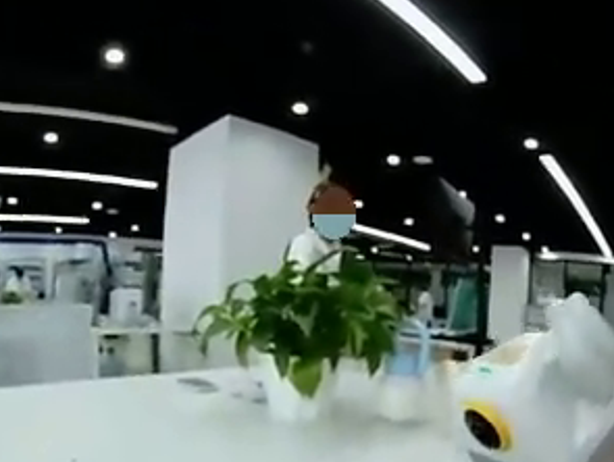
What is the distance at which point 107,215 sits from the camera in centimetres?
514.7

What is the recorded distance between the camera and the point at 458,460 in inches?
23.84

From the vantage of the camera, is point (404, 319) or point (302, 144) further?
point (302, 144)

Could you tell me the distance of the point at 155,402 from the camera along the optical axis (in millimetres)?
857

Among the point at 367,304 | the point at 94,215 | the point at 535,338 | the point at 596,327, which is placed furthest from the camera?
the point at 94,215

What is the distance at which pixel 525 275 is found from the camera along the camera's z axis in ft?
17.316

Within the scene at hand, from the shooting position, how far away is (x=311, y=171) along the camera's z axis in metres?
3.863

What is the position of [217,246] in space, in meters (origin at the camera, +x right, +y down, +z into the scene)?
(-0.653, 0.107, 3.203)

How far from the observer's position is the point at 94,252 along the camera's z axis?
5.023 metres

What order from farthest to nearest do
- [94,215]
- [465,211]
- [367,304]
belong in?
[94,215], [465,211], [367,304]

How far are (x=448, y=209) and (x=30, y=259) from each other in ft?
15.208

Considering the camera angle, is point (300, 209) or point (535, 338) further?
point (300, 209)

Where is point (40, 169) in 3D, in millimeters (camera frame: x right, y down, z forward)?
(-2764, -846, 4107)

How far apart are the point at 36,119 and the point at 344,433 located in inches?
154.63

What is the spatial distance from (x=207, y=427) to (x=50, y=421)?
29.9 cm

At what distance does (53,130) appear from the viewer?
3.671 m

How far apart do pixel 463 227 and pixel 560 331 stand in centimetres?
212.1

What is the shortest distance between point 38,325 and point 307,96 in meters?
2.622

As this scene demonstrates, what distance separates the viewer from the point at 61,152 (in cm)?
418.2

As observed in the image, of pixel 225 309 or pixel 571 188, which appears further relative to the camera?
pixel 571 188

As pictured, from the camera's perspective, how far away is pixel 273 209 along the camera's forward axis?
11.587 ft

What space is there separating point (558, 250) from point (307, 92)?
4.151 m

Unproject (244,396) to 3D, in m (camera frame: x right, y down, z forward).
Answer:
(-0.144, 0.386, 0.968)
